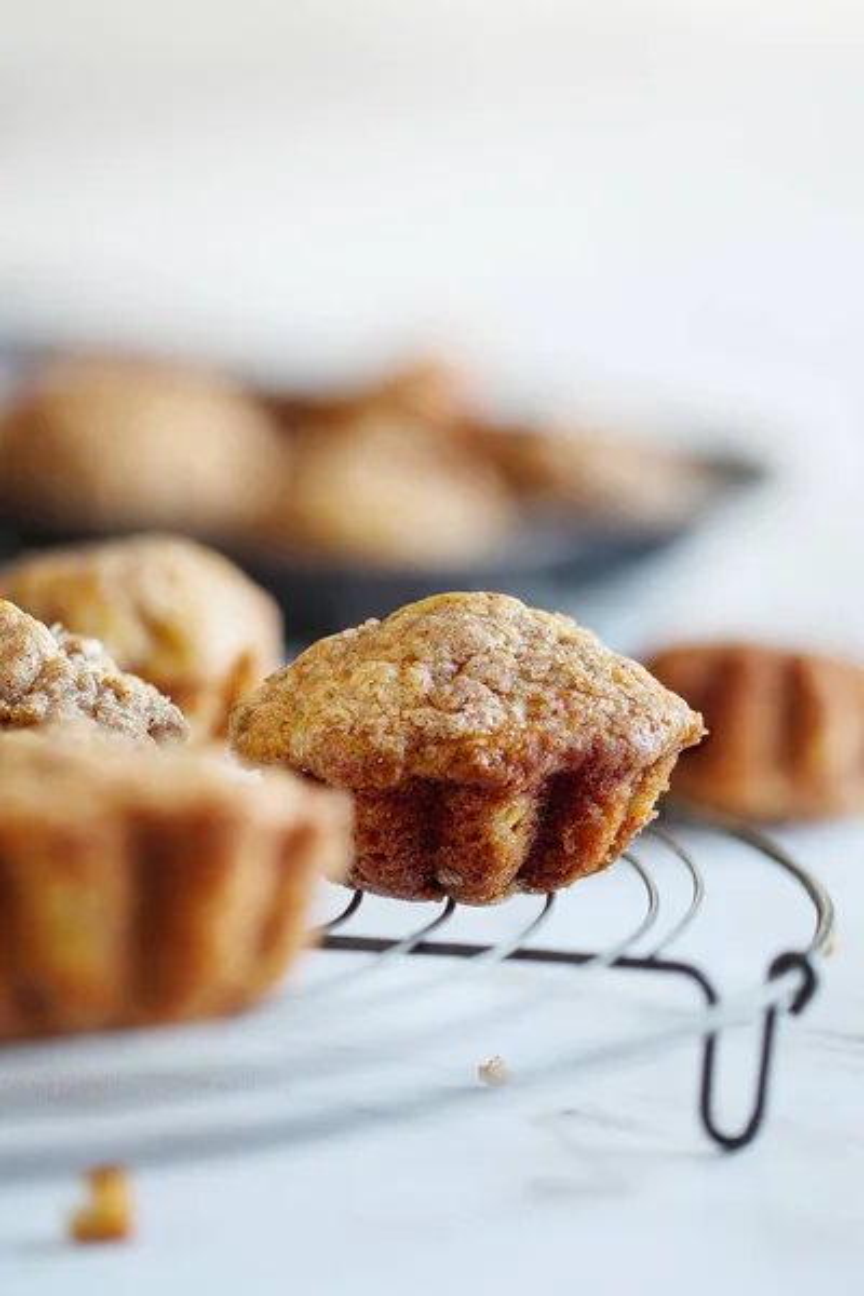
**Question:** What's the z-distance of the golden brown muffin at x=474, y=746 from the camera?
Options: 387 mm | 201 mm
**Answer:** 387 mm

